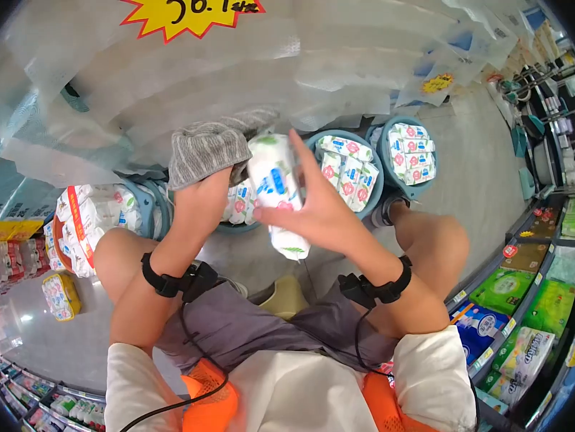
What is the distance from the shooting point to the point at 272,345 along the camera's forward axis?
36.2 centimetres

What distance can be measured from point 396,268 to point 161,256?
302 millimetres

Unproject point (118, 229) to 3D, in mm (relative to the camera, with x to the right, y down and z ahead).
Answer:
(-311, 26, 321)

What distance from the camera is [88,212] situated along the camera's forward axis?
0.331 m

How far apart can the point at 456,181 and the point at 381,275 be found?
979 mm

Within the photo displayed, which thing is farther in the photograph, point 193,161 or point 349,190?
point 349,190

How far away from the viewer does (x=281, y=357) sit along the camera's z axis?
301mm

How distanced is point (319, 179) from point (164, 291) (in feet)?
0.806

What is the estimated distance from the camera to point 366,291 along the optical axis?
29.6 cm

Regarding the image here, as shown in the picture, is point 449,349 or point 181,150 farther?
point 449,349

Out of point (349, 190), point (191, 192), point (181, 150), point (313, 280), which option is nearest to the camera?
point (181, 150)

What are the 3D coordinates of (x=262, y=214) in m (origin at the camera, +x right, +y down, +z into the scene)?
(-0.030, -0.002, 0.272)

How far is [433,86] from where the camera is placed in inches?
17.85

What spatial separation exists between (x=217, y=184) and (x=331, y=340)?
1.277 ft

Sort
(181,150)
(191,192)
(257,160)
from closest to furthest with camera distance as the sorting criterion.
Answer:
1. (181,150)
2. (191,192)
3. (257,160)

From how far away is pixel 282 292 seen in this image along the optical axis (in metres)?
0.658

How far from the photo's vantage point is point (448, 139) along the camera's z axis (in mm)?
867

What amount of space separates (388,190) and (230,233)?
1.911ft

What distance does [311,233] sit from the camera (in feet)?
0.840

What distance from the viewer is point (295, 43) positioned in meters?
0.238

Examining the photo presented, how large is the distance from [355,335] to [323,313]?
0.096 meters

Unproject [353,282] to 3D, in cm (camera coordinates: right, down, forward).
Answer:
(9.7, 9.7, 30.3)

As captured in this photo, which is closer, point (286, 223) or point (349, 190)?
point (286, 223)
